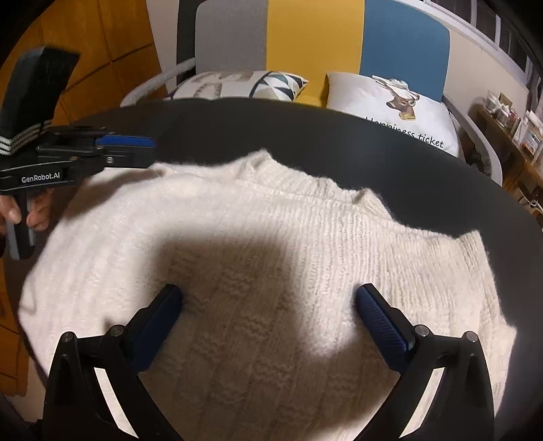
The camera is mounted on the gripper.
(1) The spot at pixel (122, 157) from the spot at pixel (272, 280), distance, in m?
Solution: I get 0.149 m.
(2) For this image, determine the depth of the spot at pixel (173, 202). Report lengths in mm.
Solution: 155 mm, roughly.
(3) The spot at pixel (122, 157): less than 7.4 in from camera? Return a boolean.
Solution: True
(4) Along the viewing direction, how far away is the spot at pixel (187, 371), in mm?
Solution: I'd estimate 86 mm.
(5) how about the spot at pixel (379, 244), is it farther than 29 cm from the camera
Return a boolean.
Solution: False
